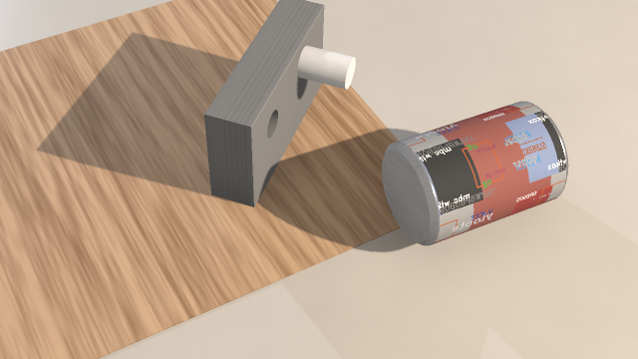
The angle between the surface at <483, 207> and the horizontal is 79 deg.
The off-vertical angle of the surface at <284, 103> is 0 deg.
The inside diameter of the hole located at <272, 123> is 21 millimeters.
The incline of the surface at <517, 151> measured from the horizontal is 31 deg.
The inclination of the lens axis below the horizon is 47 deg.
